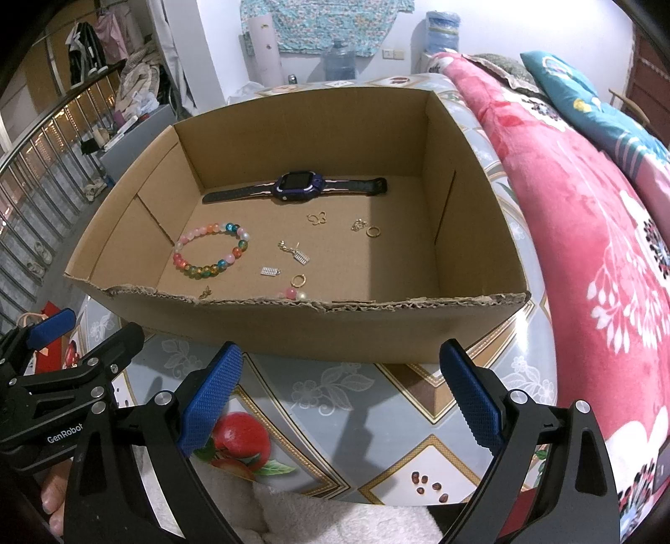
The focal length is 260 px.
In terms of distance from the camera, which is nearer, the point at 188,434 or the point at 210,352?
the point at 188,434

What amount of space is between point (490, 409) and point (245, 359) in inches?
7.09

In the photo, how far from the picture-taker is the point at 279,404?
0.17 metres

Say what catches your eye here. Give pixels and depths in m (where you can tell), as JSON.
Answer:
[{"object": "open cardboard box", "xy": [335, 330], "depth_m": 0.113}, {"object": "red floral blanket", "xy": [586, 218]}, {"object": "dark watch", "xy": [298, 186], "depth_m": 0.266}, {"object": "multicoloured bead bracelet", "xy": [211, 250]}]

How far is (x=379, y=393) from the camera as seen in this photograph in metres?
0.17

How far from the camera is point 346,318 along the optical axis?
98 millimetres

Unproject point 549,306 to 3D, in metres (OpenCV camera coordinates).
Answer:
(0.203, 0.031, 0.191)

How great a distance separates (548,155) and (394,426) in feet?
1.30

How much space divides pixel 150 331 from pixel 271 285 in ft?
0.47

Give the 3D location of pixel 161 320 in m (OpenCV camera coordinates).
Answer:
(-0.122, 0.031, 0.141)

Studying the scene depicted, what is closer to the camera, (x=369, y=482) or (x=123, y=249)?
(x=369, y=482)

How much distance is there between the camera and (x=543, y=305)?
0.18 meters

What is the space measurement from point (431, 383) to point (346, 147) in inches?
9.65

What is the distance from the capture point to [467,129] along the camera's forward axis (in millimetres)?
322

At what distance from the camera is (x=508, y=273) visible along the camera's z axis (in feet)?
0.31

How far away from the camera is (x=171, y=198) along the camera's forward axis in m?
0.25

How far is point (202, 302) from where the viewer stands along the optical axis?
3.77 inches

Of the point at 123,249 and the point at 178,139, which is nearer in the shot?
the point at 123,249
